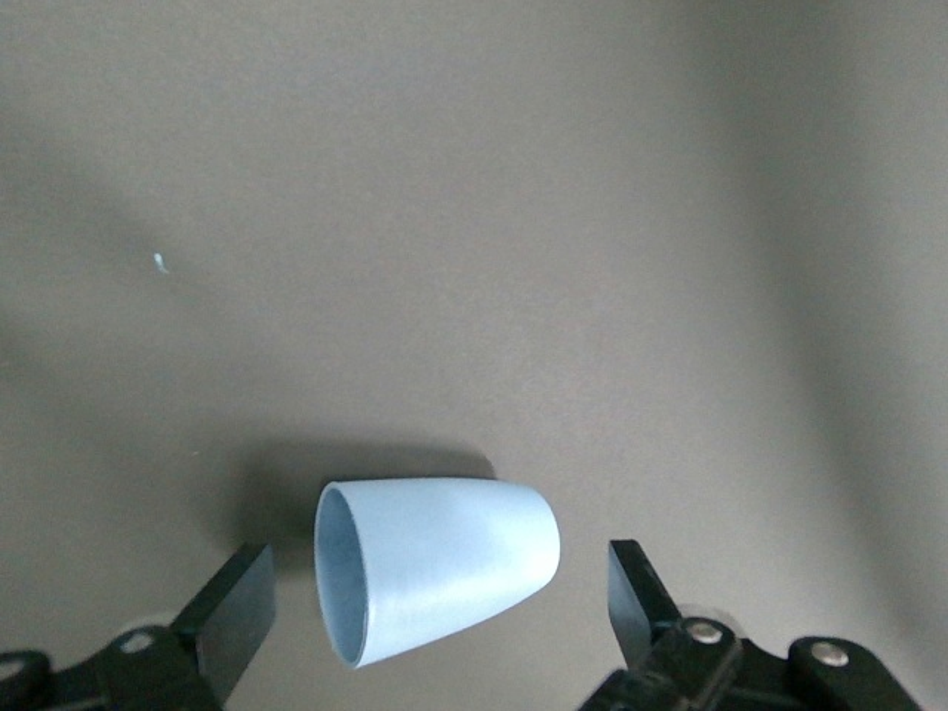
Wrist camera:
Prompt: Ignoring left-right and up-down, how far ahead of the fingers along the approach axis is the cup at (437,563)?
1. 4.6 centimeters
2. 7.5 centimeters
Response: 2

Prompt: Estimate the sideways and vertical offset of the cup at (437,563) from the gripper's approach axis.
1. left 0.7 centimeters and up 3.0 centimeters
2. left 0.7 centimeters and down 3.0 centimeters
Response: 2

